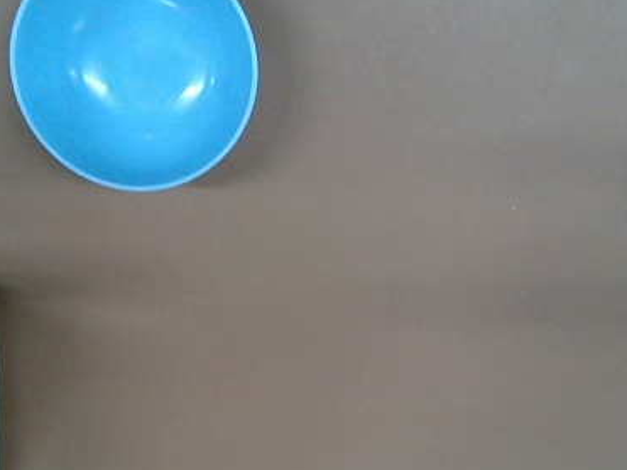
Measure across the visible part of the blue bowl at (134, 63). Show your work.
True size ≈ 13.5 cm
Edge pixels: (10, 64), (257, 64)
Size in pixels = 257 - 10 = 247 px
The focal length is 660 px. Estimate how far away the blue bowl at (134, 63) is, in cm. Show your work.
Distance from the camera = focal length * true size / size in pixels = 660 * 13.5 / 247 = 36.1 cm
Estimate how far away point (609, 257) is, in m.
0.469
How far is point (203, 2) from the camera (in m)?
0.368
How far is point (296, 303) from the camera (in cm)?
46.7
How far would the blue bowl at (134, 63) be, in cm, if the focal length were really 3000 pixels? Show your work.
Distance from the camera = focal length * true size / size in pixels = 3000 * 13.5 / 247 = 164.0 cm
